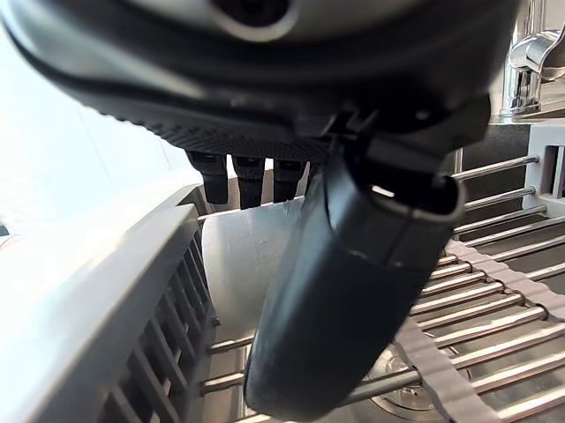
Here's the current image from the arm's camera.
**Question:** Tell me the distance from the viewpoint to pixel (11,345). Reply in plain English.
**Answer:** 8.8 cm or so.

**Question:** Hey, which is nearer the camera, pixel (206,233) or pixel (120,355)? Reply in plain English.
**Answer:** Pixel (120,355) is nearer the lens.

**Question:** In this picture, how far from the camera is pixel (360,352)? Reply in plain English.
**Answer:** Roughly 6.4 cm from the viewpoint.

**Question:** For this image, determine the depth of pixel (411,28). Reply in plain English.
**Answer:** 4.0 cm or so.

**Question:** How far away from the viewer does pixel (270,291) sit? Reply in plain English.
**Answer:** 7.3 cm from the camera.

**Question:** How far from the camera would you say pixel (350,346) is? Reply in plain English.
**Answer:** The camera is 6.3 cm from pixel (350,346).

